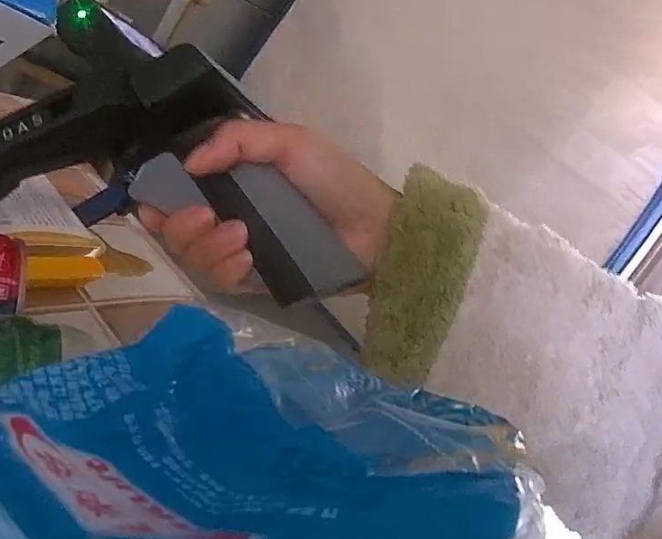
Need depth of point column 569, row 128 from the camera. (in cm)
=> 153
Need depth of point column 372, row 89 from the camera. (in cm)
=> 184
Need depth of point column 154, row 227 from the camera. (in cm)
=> 26
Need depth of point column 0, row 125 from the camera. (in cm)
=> 23
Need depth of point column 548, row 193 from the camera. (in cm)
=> 155
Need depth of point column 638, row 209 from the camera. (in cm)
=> 143
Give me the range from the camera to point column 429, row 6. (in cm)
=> 178
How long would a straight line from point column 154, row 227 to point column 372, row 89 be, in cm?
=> 171
